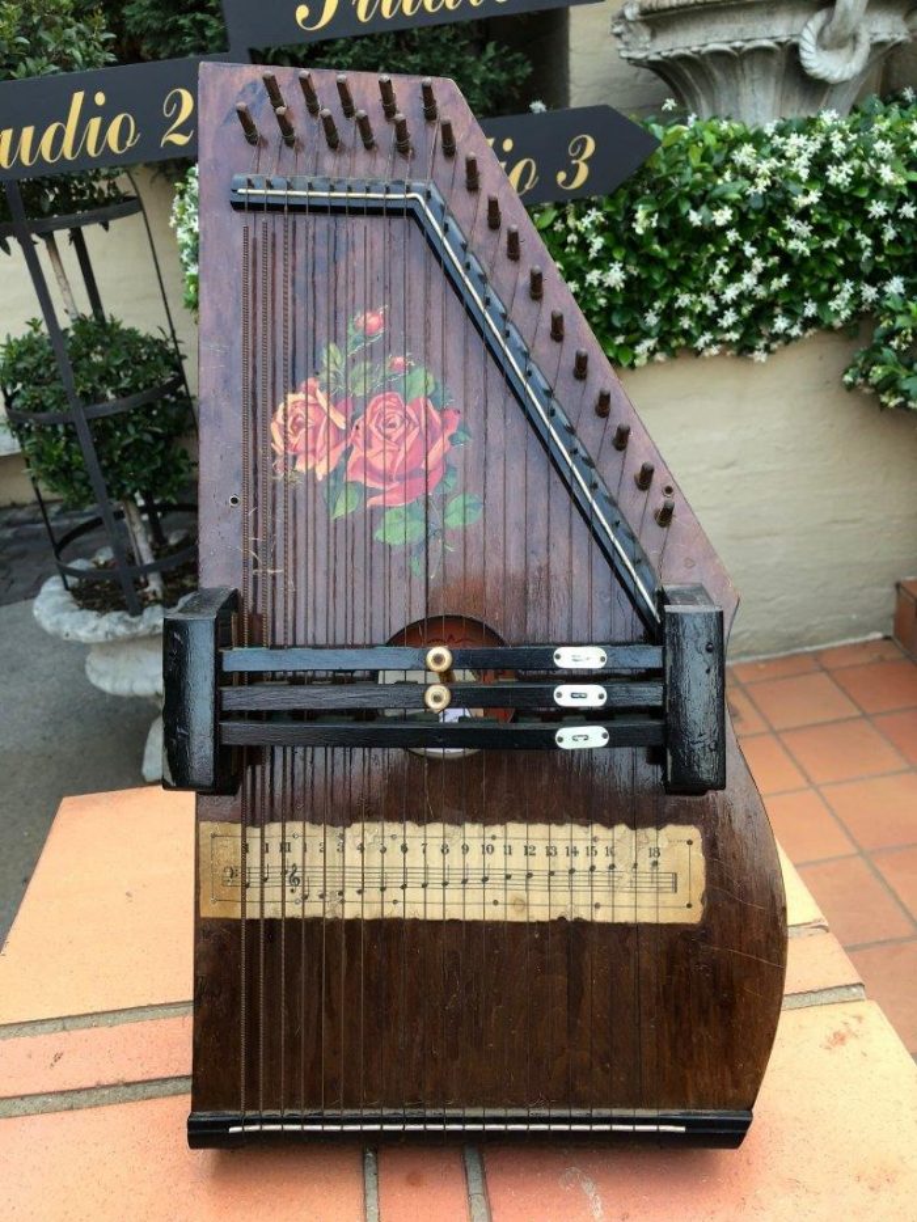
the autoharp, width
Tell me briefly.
Somewhere near 28.5 cm.

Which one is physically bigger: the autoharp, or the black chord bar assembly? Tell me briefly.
bigger is the autoharp

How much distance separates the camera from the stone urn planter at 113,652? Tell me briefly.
Somewhere near 154.5 cm.

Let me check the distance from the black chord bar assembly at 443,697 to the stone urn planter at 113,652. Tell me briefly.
Roughly 97.7 cm in a straight line.

